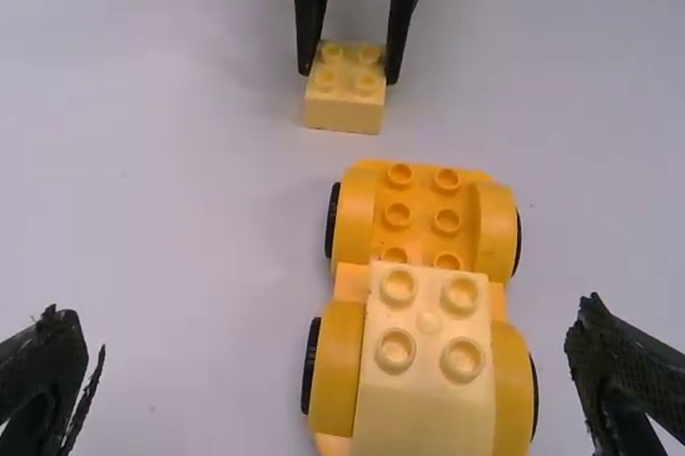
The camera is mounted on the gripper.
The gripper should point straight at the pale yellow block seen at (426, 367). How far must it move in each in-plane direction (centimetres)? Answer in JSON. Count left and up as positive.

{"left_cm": -2.6, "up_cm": -2.4}

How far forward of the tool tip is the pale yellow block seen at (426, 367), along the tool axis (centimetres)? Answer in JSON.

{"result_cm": 1.4}

